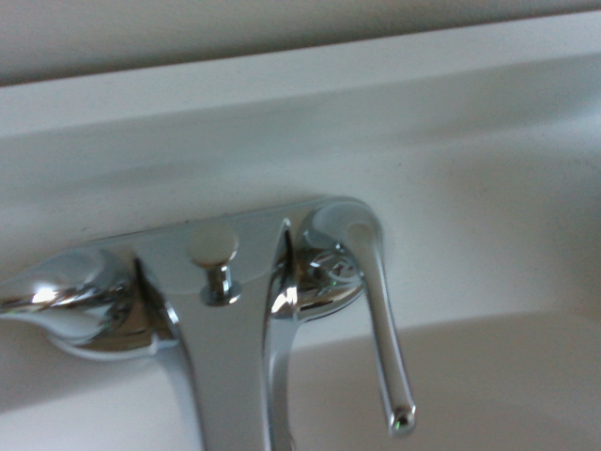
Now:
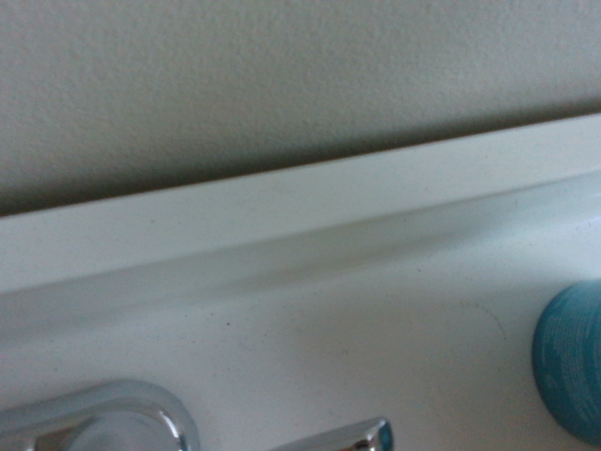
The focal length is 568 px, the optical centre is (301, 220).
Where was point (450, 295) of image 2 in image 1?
[566, 154]
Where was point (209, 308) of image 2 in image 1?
[386, 152]
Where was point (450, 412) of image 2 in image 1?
[564, 238]
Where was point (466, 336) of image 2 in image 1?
[578, 185]
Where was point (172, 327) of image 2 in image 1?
[360, 164]
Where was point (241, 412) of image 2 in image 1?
[410, 225]
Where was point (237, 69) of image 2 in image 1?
out of view
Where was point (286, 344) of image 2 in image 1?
[441, 181]
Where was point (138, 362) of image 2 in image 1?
[338, 185]
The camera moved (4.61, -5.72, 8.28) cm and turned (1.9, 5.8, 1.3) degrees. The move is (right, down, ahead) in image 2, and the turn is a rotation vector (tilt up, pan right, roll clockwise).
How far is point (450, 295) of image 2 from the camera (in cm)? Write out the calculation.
In image 1: (566, 154)
Lens distortion: small
Without the rotation = (566, 154) rotated by (-1.9, -5.8, -1.3) degrees = (497, 170)
Parallax in y = 170 - 295 = -125 px
Pixels from centre = 170 - 220 = -50 px
Depth = (focal length * move down - pixels from centre * move ahead) / parallax = (568 * (-5.72) - (-50) * 8.28) / (-125) = (-3248.96 - (-414)) / (-125) = -2834.96 / (-125) = 22.7 cm
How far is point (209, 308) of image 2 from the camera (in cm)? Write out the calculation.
In image 1: (386, 152)
Lens distortion: small
Without the rotation = (386, 152) rotated by (-1.9, -5.8, -1.3) degrees = (326, 170)
Parallax in y = 170 - 308 = -138 px
Pixels from centre = 170 - 220 = -50 px
Depth = (focal length * move down - pixels from centre * move ahead) / parallax = (568 * (-5.72) - (-50) * 8.28) / (-138) = (-3248.96 - (-414)) / (-138) = -2834.96 / (-138) = 20.5 cm
